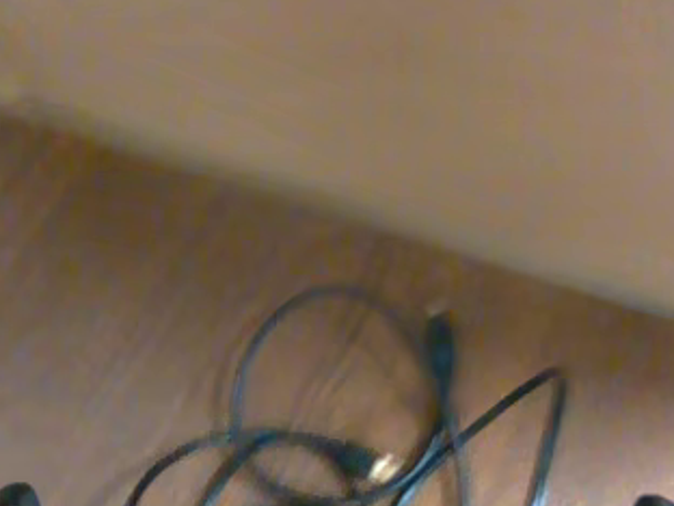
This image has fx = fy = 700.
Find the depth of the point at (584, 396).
405 mm

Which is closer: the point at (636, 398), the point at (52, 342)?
the point at (636, 398)

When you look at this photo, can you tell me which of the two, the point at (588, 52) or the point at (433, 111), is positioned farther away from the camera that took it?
the point at (433, 111)

